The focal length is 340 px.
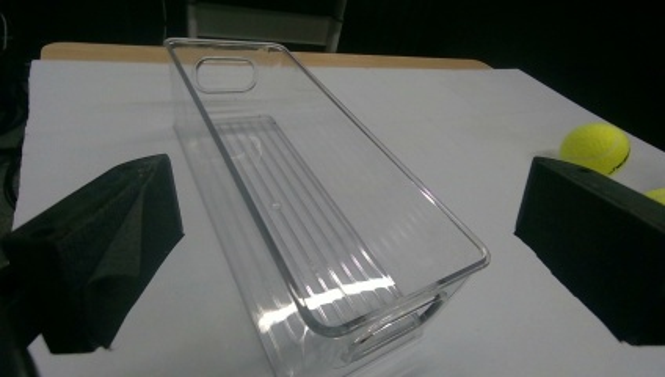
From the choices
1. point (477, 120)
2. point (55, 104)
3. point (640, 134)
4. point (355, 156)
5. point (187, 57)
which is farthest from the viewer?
point (640, 134)

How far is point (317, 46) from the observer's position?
180.7cm

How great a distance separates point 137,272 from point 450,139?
0.395m

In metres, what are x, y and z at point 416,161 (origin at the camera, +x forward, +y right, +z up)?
(0.355, 0.087, 0.029)

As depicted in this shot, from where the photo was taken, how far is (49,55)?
0.382 metres

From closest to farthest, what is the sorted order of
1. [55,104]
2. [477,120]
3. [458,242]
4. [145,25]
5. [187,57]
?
[458,242], [187,57], [55,104], [477,120], [145,25]

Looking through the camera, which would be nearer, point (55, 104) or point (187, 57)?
point (187, 57)

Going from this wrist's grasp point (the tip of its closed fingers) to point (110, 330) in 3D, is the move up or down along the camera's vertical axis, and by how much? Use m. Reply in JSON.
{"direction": "down", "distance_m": 0.031}

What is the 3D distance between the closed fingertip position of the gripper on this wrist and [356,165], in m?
0.135

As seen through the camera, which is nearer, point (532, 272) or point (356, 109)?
point (532, 272)

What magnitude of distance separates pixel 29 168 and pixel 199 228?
0.125 m

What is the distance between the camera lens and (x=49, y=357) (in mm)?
147

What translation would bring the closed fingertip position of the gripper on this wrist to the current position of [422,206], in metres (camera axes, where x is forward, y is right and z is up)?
(0.086, 0.046, -0.015)

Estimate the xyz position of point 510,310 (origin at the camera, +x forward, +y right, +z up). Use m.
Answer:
(0.234, 0.123, -0.084)

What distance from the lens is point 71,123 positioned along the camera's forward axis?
27.3 cm

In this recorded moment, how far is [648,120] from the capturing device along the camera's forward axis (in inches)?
26.17

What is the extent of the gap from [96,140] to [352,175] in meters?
0.202

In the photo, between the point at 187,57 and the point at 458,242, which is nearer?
the point at 458,242

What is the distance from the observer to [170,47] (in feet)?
0.819

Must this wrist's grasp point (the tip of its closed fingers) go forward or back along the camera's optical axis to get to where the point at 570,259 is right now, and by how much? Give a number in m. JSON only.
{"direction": "back", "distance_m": 0.032}

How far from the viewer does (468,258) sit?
173 millimetres

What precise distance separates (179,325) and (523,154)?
1.388 feet

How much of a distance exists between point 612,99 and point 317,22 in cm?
137.2

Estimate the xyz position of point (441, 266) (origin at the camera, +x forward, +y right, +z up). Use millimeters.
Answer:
(193, 62, -44)

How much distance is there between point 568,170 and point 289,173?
0.228 metres

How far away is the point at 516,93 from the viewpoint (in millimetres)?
618

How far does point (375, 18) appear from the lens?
1.766 meters
